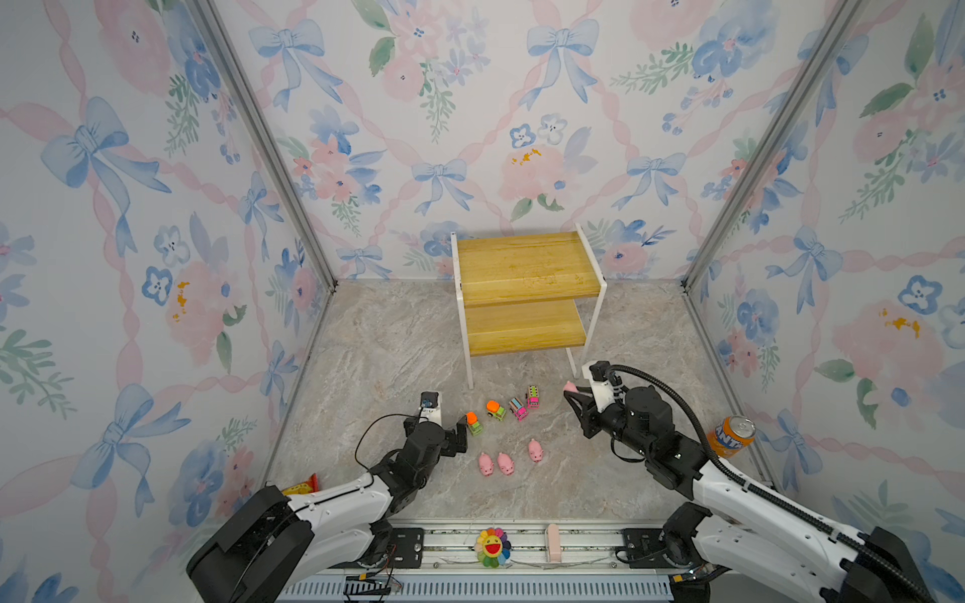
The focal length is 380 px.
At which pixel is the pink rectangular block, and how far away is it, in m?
(555, 555), 0.732 m
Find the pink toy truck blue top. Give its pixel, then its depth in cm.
(515, 405), 92.0 cm
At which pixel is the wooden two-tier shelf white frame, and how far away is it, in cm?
(512, 287), 76.1 cm
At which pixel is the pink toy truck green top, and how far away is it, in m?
(534, 399), 0.935 m
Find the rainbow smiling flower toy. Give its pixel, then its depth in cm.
(493, 546), 75.4 cm
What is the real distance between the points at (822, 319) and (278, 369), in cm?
124.7
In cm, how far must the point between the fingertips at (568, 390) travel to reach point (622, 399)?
11.3
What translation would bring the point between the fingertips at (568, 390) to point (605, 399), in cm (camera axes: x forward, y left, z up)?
-10.3, -4.8, 0.3
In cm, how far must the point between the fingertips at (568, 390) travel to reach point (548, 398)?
17.4
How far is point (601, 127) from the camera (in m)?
0.882
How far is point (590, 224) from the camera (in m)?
1.097
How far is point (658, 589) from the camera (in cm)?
72.0
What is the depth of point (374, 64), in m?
0.789
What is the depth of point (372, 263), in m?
1.207
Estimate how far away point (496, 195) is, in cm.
102.6
